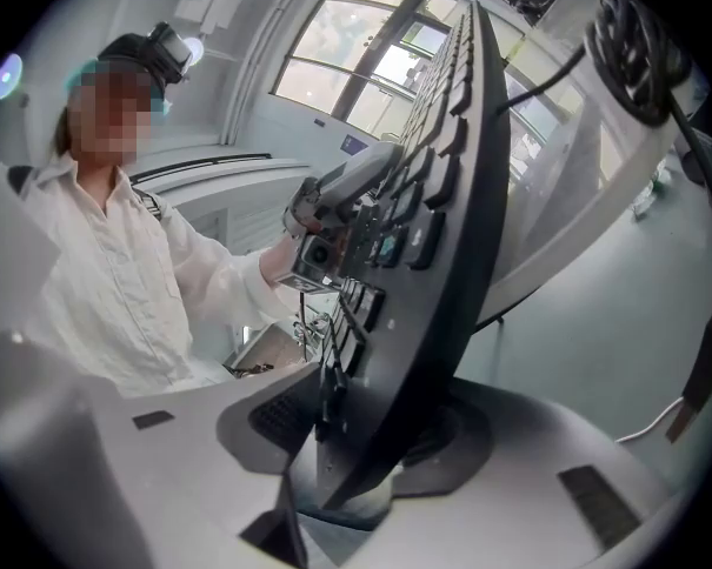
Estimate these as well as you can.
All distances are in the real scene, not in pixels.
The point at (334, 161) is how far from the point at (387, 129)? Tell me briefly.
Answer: I'd say 1.16 m.
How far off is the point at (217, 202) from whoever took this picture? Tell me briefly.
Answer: I'd say 1.59 m.
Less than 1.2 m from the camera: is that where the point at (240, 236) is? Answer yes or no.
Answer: No.
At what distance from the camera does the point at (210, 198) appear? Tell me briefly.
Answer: Somewhere near 1.46 m.
